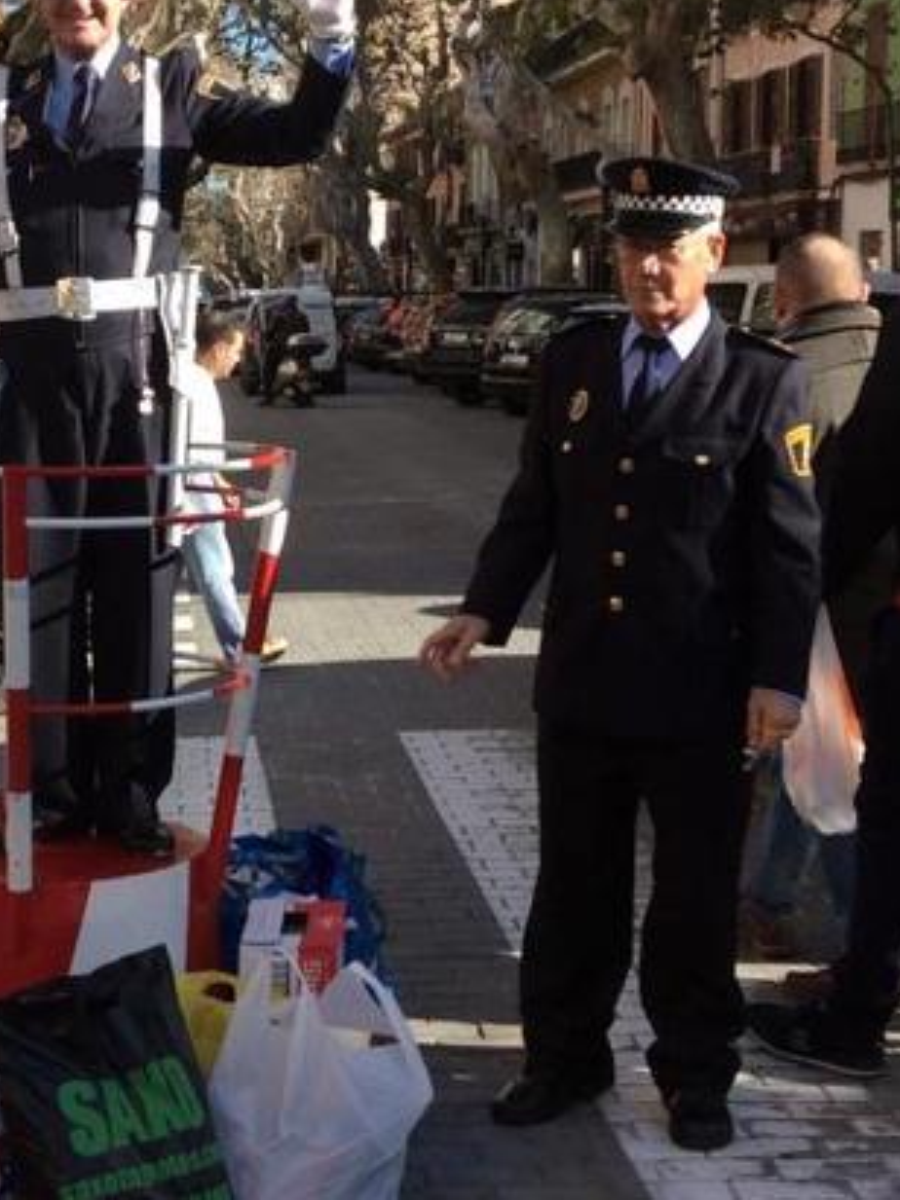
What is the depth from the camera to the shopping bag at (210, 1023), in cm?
379.6
